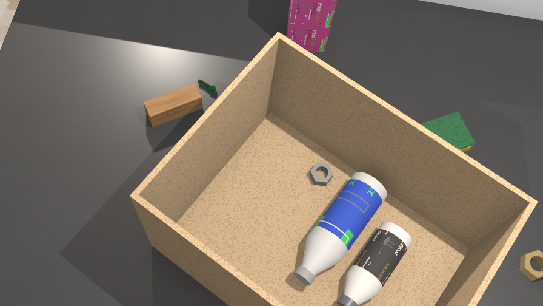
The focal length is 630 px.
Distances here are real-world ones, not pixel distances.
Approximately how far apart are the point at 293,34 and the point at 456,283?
478mm

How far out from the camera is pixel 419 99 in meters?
1.082

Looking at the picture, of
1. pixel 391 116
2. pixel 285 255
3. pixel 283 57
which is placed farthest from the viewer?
pixel 285 255

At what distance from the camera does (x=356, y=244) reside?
0.968 meters

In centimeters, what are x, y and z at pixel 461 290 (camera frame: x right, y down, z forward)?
(24.7, 17.8, 81.7)

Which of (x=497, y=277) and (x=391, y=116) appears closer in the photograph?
(x=391, y=116)

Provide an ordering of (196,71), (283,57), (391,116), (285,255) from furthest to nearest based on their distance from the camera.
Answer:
(196,71), (285,255), (283,57), (391,116)

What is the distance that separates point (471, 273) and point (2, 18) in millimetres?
1551

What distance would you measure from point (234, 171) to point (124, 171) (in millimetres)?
175

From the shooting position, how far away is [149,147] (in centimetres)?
101.7

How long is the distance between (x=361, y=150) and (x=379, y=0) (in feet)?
1.160

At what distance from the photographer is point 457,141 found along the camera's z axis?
1023 mm

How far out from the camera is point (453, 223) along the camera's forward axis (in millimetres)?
946

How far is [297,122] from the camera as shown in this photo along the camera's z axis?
3.335 feet

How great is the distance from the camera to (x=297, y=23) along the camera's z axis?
103.5 cm

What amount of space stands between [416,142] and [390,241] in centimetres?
16.6

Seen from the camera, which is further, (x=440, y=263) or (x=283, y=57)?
(x=440, y=263)

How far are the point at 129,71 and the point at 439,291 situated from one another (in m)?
0.616

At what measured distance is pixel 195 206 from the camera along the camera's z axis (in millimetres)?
978

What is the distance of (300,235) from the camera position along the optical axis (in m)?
0.969

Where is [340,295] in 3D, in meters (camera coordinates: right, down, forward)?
(0.103, 0.211, 0.935)

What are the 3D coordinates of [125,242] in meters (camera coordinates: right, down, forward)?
(-0.221, 0.135, 0.953)

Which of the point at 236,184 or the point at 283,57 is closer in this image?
the point at 283,57
